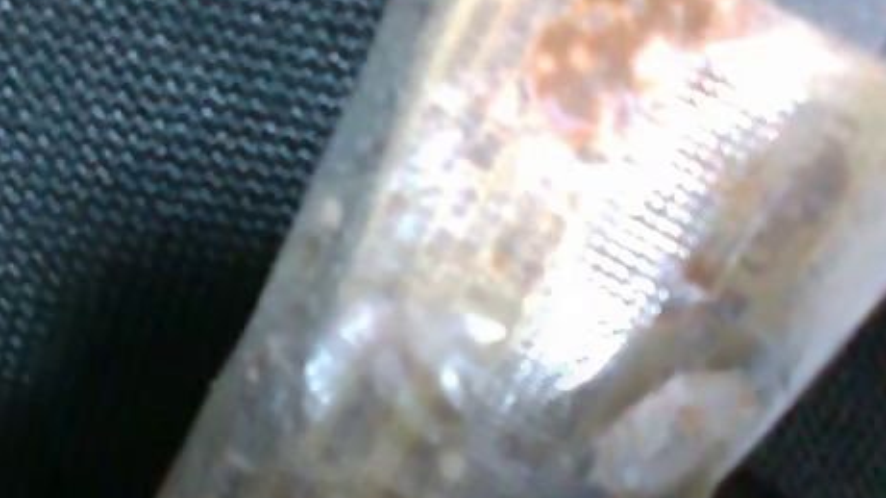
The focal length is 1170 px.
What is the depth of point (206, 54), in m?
0.104
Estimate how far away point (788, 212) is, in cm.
7.7
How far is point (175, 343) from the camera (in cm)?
11.4
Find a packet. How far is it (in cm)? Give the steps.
Pixel: (523, 312)
Opposite edges: (303, 206), (773, 424)
Size in the image = √((773 - 303)² + (424 - 206)²) = 518 px
Actual size ≈ 3.7 cm
Depth = focal length · actual size / size in the image = 1170 · 3.7 / 518 = 8.4 cm
